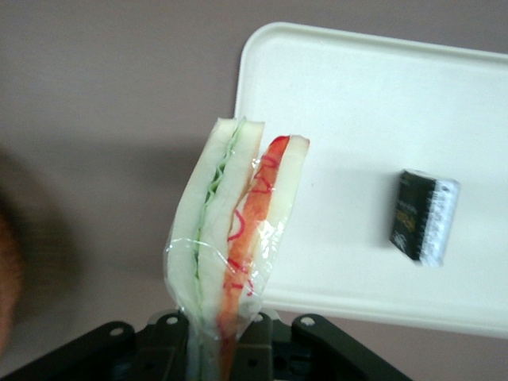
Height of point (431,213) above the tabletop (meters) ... 0.058
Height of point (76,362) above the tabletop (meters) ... 0.225
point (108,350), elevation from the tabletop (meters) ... 0.218
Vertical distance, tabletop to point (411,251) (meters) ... 0.046
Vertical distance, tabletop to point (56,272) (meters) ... 0.000
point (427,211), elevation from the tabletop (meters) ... 0.056
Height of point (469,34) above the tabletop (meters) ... 0.000
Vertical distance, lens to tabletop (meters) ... 0.298
